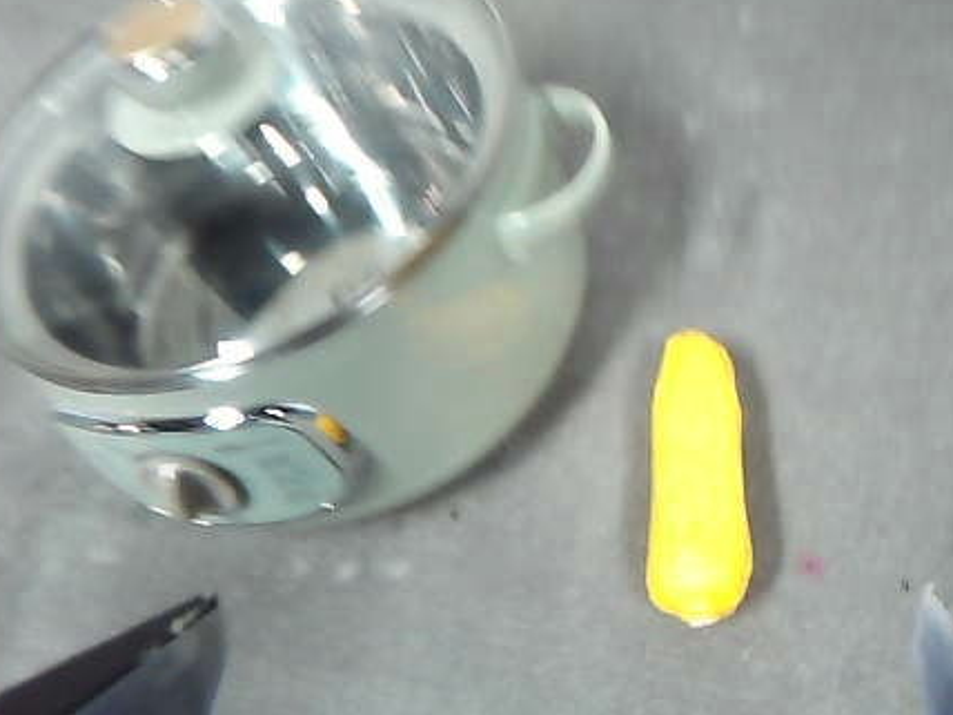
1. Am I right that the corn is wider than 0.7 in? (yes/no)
Yes
